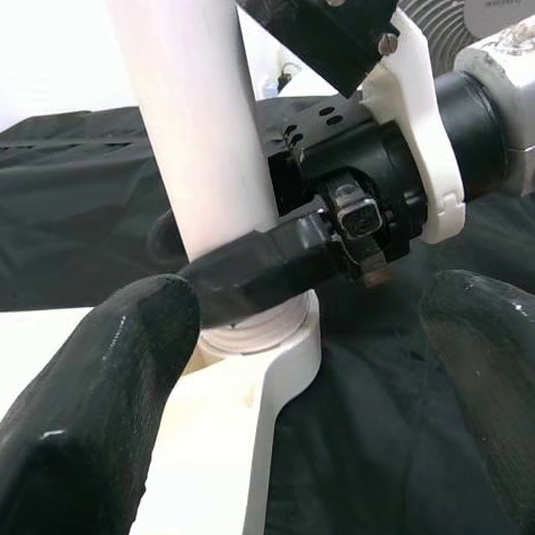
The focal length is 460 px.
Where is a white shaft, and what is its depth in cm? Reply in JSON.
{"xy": [181, 45], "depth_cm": 13.8}
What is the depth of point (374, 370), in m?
0.194
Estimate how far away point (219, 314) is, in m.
0.166
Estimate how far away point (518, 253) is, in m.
0.237
